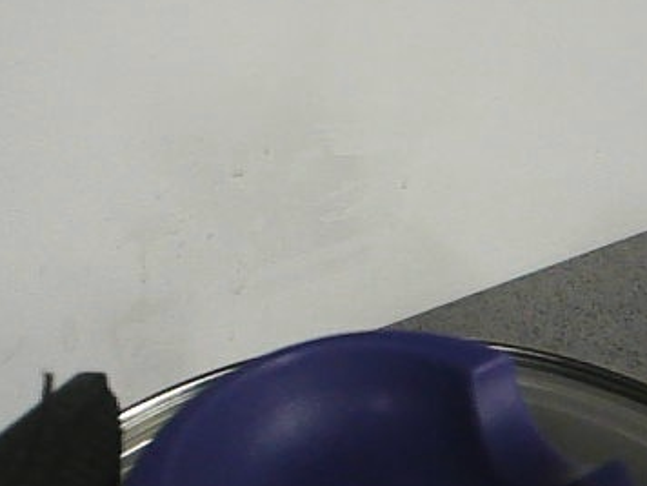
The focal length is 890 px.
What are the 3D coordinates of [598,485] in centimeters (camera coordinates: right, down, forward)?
(3.2, 2.8, 10.3)

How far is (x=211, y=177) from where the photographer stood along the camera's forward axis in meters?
0.365

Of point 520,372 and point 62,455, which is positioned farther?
point 520,372

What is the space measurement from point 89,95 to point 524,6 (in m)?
0.189

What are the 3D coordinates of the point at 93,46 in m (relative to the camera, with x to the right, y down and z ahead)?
(-0.082, -0.071, 0.326)

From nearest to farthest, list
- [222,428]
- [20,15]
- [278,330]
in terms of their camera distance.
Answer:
[222,428] → [20,15] → [278,330]

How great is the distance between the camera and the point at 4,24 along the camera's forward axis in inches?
12.27

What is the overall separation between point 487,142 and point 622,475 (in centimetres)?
32.2

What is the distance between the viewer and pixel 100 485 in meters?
0.109

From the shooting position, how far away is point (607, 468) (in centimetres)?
10.4

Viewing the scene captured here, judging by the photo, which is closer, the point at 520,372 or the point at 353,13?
the point at 520,372

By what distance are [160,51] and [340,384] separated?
9.48 inches

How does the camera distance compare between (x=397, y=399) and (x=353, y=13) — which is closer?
(x=397, y=399)

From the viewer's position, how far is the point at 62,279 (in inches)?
14.18

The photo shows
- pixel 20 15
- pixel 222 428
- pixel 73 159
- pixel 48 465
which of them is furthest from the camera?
pixel 73 159

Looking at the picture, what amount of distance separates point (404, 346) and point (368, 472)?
17 mm

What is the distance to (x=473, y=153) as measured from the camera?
1.358 ft

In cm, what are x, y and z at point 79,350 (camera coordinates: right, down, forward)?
(-9.8, 4.3, 37.8)

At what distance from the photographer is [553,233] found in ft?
1.509

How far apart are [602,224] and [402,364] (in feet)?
1.245

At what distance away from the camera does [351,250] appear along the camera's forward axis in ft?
1.350

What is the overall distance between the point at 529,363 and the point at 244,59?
0.199 metres

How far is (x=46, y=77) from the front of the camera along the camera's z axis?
32.4 cm
